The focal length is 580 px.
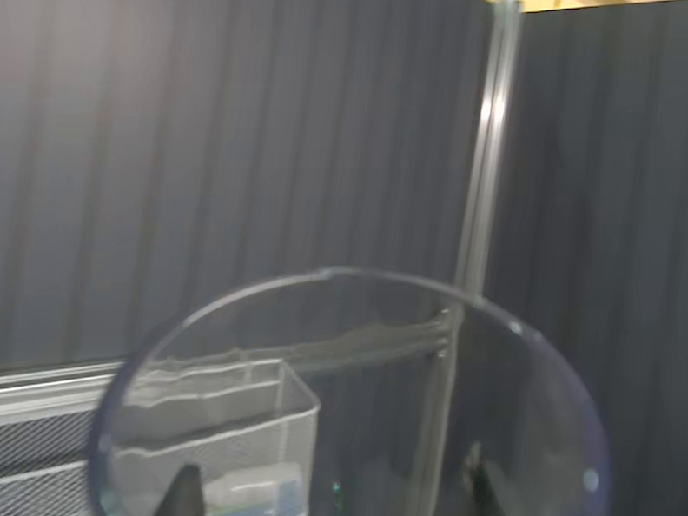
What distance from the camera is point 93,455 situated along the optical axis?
0.068m

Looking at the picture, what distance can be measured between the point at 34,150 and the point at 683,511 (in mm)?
803

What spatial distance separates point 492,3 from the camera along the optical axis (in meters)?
0.869

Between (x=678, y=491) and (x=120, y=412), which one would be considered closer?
(x=120, y=412)

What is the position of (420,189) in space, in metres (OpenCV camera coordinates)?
(0.109, -0.097, 0.840)

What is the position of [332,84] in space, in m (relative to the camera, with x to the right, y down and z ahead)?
(-0.015, -0.198, 0.684)

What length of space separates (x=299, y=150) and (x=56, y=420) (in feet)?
1.139

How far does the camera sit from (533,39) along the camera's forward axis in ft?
2.803

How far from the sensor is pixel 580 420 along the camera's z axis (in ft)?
0.259

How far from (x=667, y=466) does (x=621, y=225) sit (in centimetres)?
27.5

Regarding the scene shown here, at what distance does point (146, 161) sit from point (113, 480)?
52.2 cm

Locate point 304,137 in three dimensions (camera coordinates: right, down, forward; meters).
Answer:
(-0.047, -0.135, 0.672)

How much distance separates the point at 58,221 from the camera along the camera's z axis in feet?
1.674

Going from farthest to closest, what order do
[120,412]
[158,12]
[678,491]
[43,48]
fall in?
[678,491] → [158,12] → [43,48] → [120,412]

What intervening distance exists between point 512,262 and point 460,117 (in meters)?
0.220

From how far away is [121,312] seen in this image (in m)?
0.573

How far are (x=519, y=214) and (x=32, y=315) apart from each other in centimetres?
66.0

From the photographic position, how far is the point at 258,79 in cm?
61.1

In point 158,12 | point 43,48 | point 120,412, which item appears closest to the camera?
point 120,412

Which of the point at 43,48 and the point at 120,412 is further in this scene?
the point at 43,48

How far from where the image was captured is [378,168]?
770 millimetres

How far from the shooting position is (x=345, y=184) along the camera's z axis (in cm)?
73.6

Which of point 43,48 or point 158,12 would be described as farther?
point 158,12
